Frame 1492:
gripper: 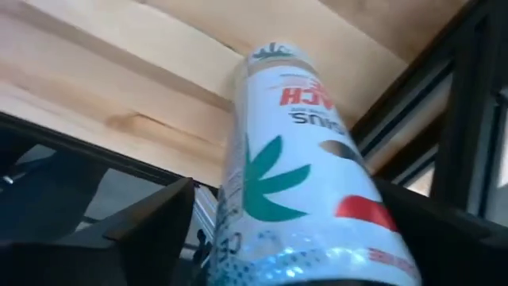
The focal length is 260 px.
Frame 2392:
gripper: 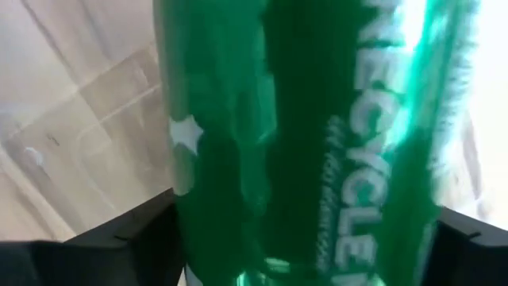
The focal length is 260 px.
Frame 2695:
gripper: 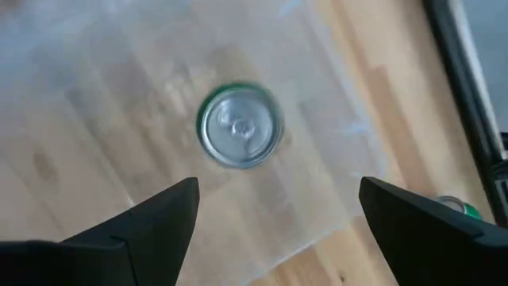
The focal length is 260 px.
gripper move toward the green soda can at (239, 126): left by 2cm; up by 1cm; forward by 7cm
